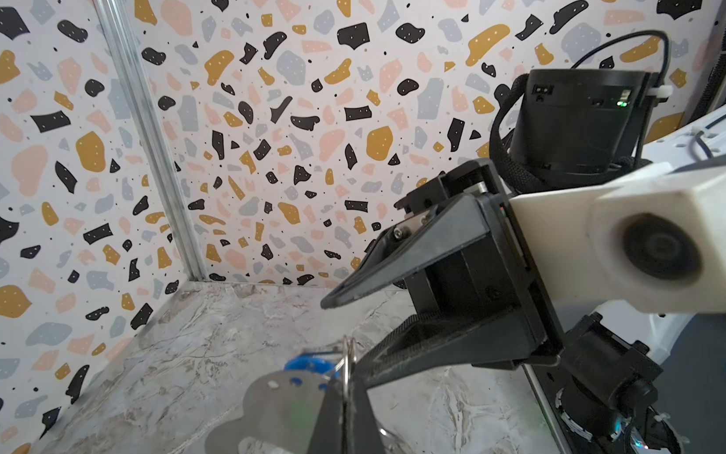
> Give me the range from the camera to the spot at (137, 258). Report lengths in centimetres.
59.1
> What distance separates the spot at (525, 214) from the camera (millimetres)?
147
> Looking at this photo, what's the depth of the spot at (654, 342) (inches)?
13.5
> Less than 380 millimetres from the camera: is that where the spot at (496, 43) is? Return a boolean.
false
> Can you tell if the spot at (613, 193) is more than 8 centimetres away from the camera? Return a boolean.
true
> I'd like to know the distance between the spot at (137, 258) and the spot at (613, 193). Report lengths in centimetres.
74.6
